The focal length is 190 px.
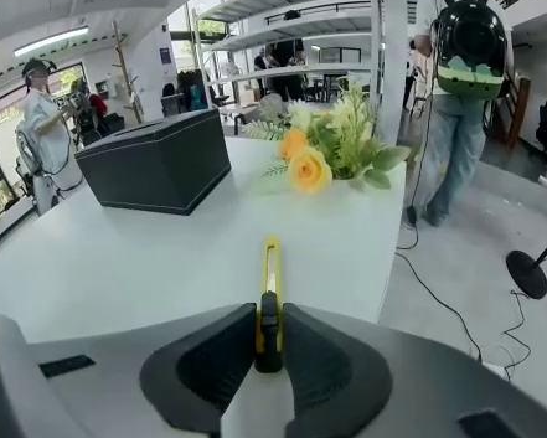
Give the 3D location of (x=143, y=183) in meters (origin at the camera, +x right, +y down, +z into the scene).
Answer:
(-0.145, -0.040, 0.182)

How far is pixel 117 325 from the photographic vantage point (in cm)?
10.3

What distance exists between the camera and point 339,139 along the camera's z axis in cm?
19.0

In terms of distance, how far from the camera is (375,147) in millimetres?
181

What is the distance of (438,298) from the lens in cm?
77.2

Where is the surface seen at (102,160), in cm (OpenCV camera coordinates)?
(-20.9, -7.1, 17.6)

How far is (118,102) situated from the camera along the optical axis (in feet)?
10.265

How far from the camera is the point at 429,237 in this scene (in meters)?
1.090

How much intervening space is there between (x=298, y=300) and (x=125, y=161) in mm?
216

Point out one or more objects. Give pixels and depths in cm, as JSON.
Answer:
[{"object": "yellow utility knife", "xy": [268, 267], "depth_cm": 13.5}]

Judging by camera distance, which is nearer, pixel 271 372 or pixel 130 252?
pixel 271 372

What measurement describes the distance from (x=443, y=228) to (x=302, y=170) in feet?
5.173

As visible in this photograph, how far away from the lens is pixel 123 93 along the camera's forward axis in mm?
3160

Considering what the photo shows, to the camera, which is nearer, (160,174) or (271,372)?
(271,372)

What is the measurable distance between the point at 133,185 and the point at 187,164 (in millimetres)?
76

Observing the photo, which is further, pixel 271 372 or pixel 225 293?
pixel 225 293

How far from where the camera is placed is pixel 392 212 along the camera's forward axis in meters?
0.169

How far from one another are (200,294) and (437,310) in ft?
3.787
